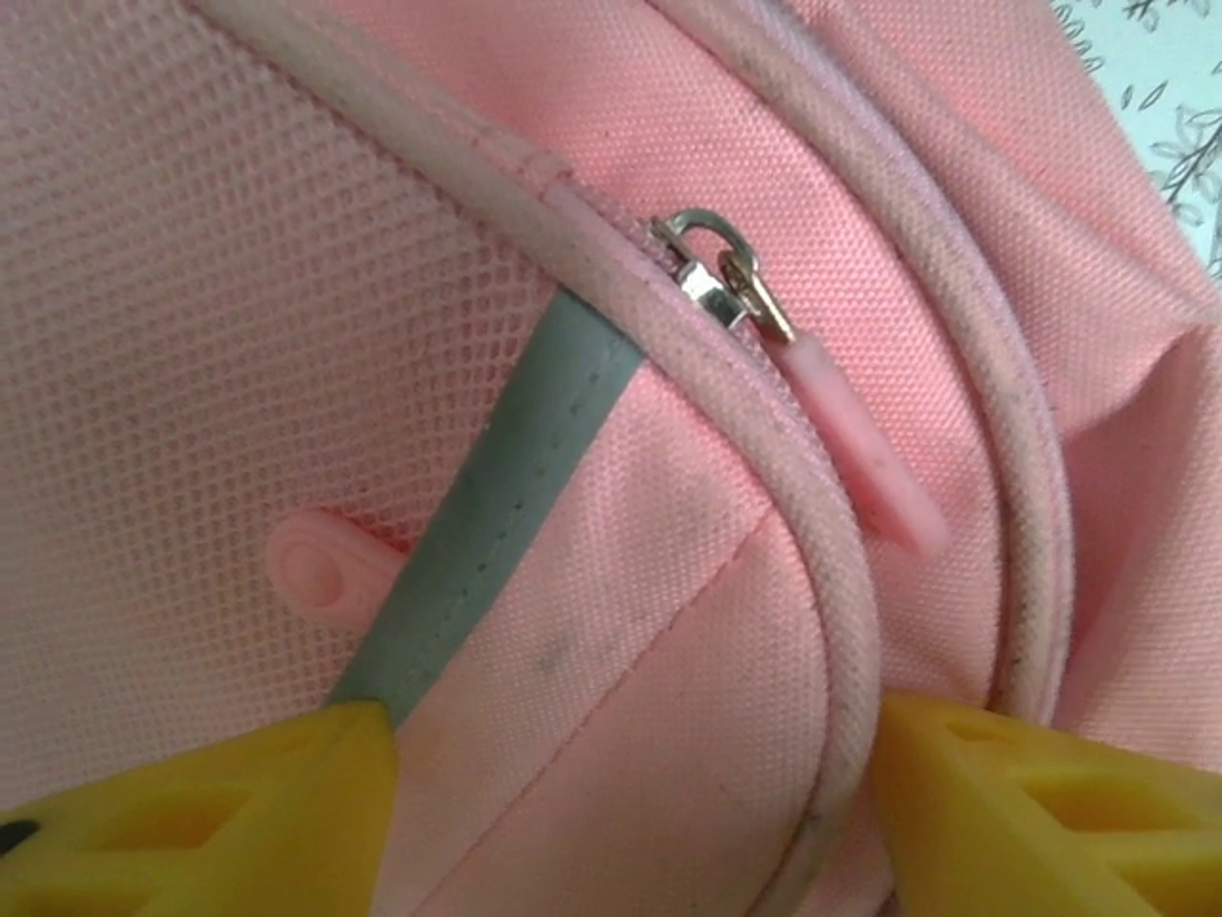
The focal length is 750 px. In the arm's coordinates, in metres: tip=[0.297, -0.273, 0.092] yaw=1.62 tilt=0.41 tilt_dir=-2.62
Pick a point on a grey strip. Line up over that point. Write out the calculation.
Grey strip: at (506, 507)
Where the gripper would land: (631, 732)
Gap right in the picture ≈ -0.009 m
Gap up in the picture ≈ 0.032 m
Picture right, in the arm's axes = (cos(yaw), sin(yaw)) = (cos(1.62), sin(1.62)) = (-0.049, 0.999)
Picture up, in the arm's axes = (-sin(yaw), cos(yaw)) = (-0.999, -0.049)
Move = gap right * picture right + gap up * picture up = -0.009 * (-0.049, 0.999) + 0.032 * (-0.999, -0.049) = (-0.032, -0.011) m
Target = tip + move = (0.297, -0.273) + (-0.032, -0.011) = (0.265, -0.284) m
Distance to move = sqrt((-0.032)^2 + (-0.011)^2) = 0.034 m
Lined up already (within 0.02 m)? 0.034 >= 0.02, so no
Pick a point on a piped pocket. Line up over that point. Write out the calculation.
Piped pocket: at (650, 650)
Where the gripper would land: (631, 732)
Gap right in the picture ≈ 0.005 m
Gap up in the picture ≈ 0.015 m
Picture right, in the arm's axes = (cos(yaw), sin(yaw)) = (cos(1.62), sin(1.62)) = (-0.049, 0.999)
Picture up, in the arm's axes = (-sin(yaw), cos(yaw)) = (-0.999, -0.049)
Move = gap right * picture right + gap up * picture up = 0.005 * (-0.049, 0.999) + 0.015 * (-0.999, -0.049) = (-0.015, 0.004) m
Target = tip + move = (0.297, -0.273) + (-0.015, 0.004) = (0.282, -0.269) m
Distance to move = sqrt((-0.015)^2 + 0.004^2) = 0.016 m
Lined up already (within 0.02 m)? 0.016 < 0.02, so yes
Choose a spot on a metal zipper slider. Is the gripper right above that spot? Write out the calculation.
Metal zipper slider: at (722, 277)
Where the gripper would land: (631, 732)
Gap right in the picture ≈ 0.012 m
Gap up in the picture ≈ 0.053 m
Picture right, in the arm's axes = (cos(yaw), sin(yaw)) = (cos(1.62), sin(1.62)) = (-0.049, 0.999)
Picture up, in the arm's axes = (-sin(yaw), cos(yaw)) = (-0.999, -0.049)
Move = gap right * picture right + gap up * picture up = 0.012 * (-0.049, 0.999) + 0.053 * (-0.999, -0.049) = (-0.054, 0.009) m
Target = tip + move = (0.297, -0.273) + (-0.054, 0.009) = (0.243, -0.264) m
Distance to move = sqrt((-0.054)^2 + 0.009^2) = 0.055 m
Lined up (within 0.02 m)? 0.055 >= 0.02, so no
